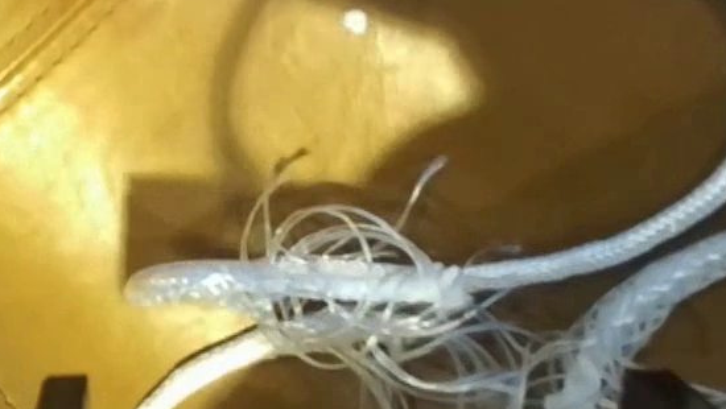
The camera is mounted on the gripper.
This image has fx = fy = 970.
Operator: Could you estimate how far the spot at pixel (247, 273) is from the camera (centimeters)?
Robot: 24.6 cm.
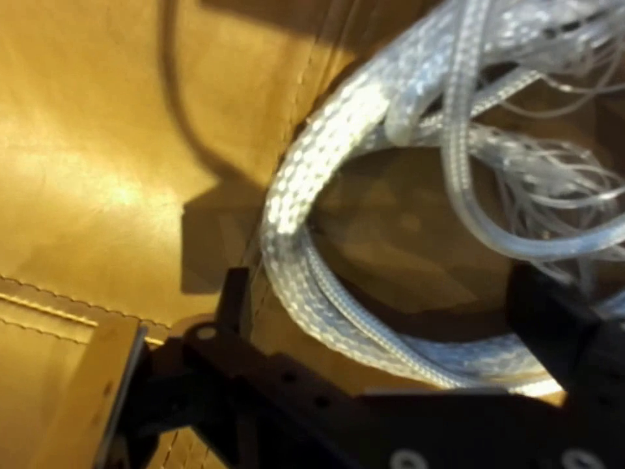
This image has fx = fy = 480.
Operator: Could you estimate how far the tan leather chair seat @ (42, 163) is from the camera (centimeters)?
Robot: 14.9 cm.
